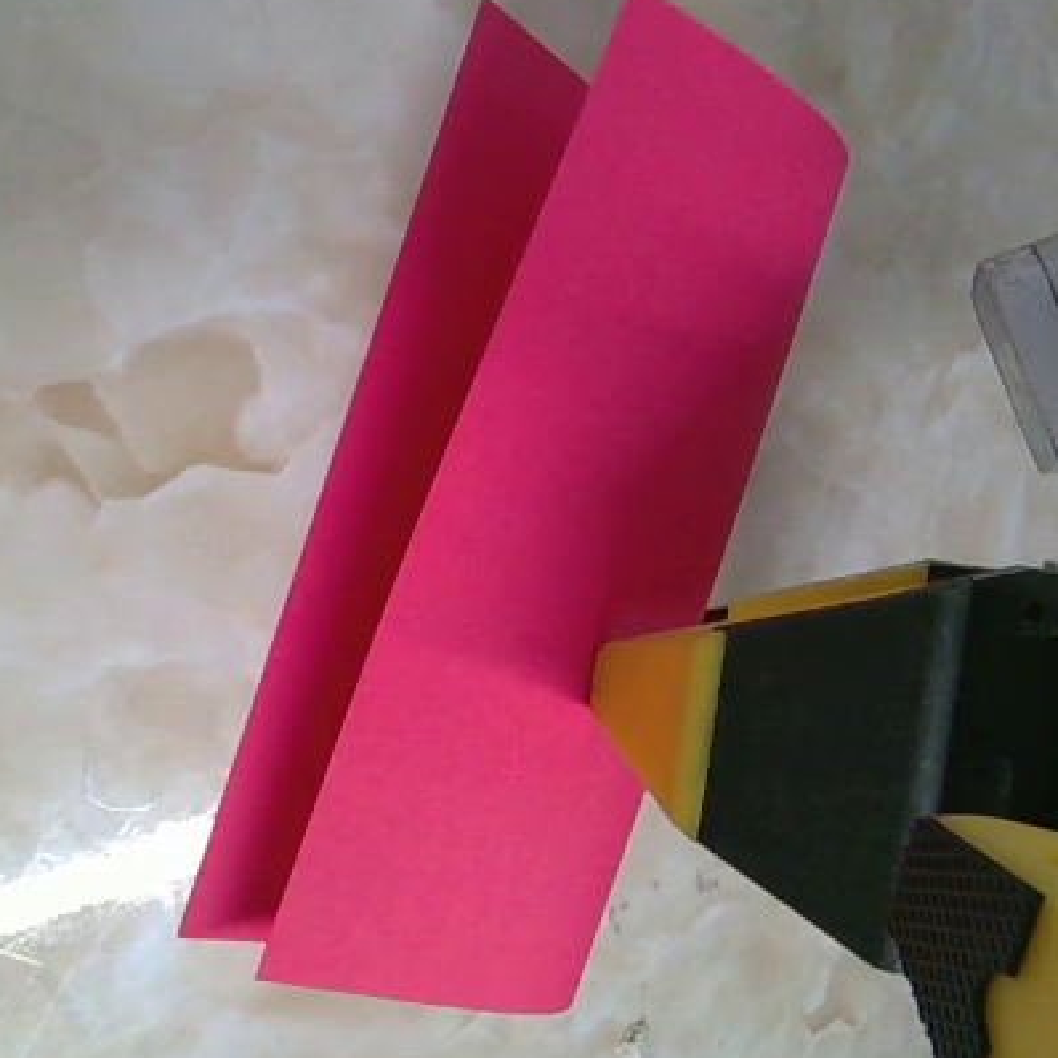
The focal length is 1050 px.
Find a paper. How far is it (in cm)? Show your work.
Pixel: (418, 841)
Opposite edges: (369, 992), (687, 16)
Apparent size = √((687 - 369)² + (992 - 16)²) = 1026 px
Real size ≈ 19.5 cm
Depth = focal length · real size / apparent size = 1050 · 19.5 / 1026 = 20.0 cm
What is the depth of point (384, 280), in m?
0.201
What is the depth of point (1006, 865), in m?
0.079
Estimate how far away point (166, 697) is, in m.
0.182
